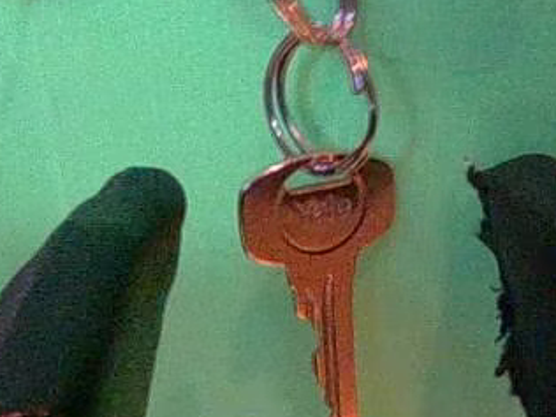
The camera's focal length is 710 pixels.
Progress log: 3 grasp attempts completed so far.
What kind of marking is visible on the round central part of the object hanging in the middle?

Embossed lettering

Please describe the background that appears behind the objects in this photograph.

A plain green surface

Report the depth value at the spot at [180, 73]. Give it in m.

0.138 m.

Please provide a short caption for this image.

A key hanging from a metal ring

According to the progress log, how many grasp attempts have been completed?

3 grasp attempts

